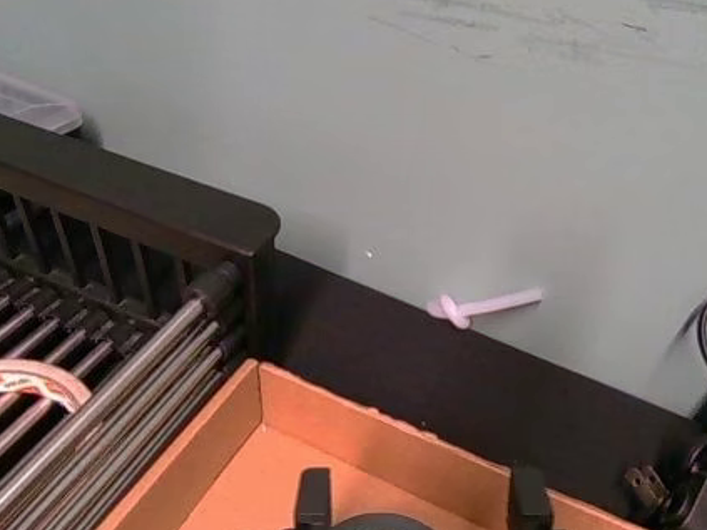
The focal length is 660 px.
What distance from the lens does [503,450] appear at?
293 millimetres

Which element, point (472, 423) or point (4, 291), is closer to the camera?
point (472, 423)

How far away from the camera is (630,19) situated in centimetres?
23.7

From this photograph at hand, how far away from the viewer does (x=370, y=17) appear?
11.51 inches

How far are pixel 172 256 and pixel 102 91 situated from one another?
0.186 m

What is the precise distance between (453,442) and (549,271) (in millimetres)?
95

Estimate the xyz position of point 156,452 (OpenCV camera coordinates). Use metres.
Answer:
(-0.075, 0.072, 0.254)

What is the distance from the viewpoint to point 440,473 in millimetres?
258

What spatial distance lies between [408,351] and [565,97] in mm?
148

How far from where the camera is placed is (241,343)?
0.287 metres

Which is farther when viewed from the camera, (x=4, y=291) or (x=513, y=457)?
(x=4, y=291)

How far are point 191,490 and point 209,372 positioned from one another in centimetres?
4.8

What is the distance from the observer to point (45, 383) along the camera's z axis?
0.287m

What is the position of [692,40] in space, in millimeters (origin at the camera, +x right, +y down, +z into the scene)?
(121, -80, 230)

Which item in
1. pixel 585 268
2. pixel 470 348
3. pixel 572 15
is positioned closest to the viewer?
pixel 572 15

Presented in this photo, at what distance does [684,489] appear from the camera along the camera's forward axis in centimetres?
23.7

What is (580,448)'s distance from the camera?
29.5 centimetres

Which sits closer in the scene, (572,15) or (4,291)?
(572,15)

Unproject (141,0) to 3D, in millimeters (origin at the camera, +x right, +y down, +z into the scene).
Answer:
(-110, -138, 358)

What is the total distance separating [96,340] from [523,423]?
208 millimetres

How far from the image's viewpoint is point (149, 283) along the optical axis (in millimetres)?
307

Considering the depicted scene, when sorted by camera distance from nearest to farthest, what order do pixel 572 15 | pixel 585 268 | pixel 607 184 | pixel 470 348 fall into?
pixel 572 15
pixel 607 184
pixel 585 268
pixel 470 348

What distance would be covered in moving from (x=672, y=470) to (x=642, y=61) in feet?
0.586
